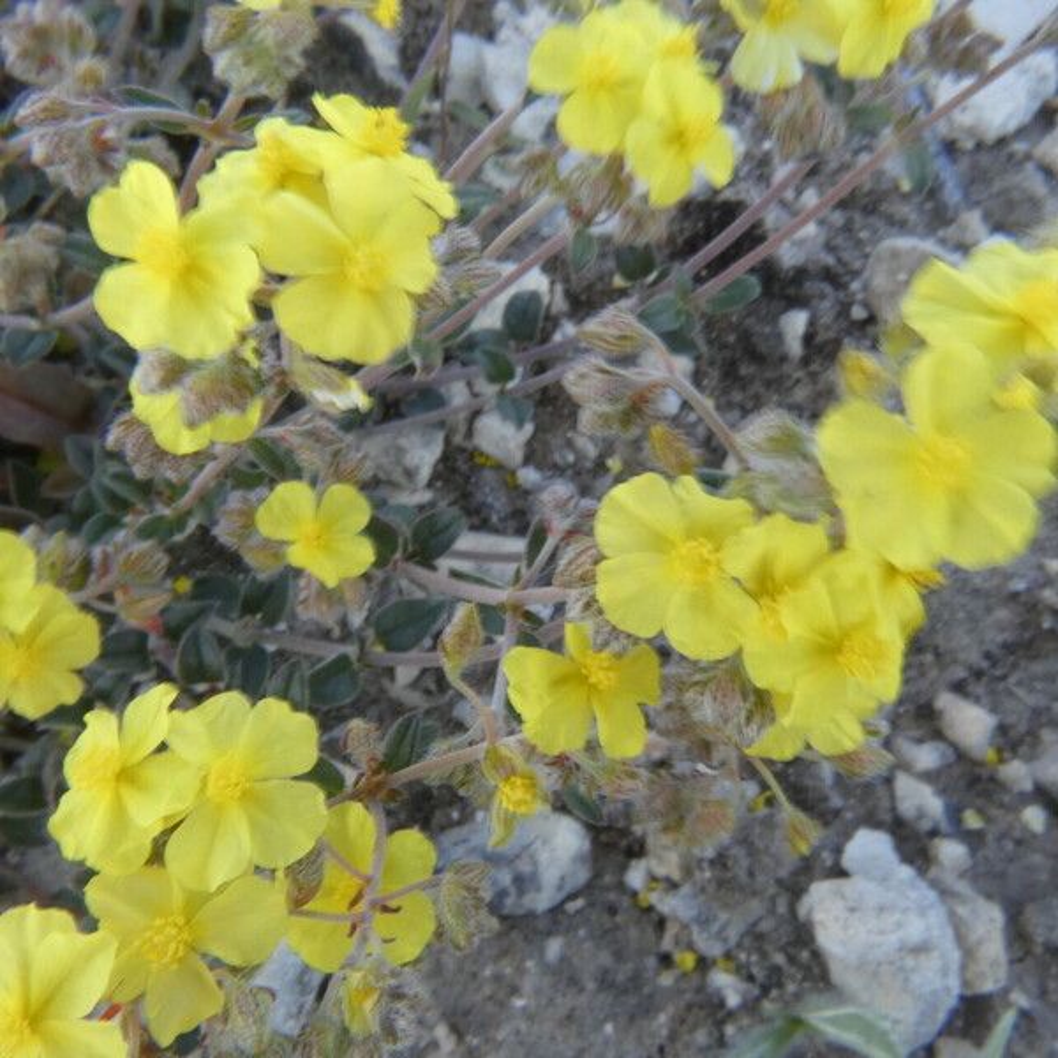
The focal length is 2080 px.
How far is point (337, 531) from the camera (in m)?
0.263
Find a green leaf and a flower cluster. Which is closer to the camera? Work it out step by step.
Green leaf: pixel (852, 1030), depth ~ 25.7 cm
Flower cluster: pixel (219, 850), depth ~ 22.0 cm
Comparison: 22.0 < 25.7
Answer: flower cluster
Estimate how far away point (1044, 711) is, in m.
0.295
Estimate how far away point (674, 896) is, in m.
0.289
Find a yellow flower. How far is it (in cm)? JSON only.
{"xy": [182, 940], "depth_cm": 22.1}
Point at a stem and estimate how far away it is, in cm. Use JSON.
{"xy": [863, 173], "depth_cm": 27.0}
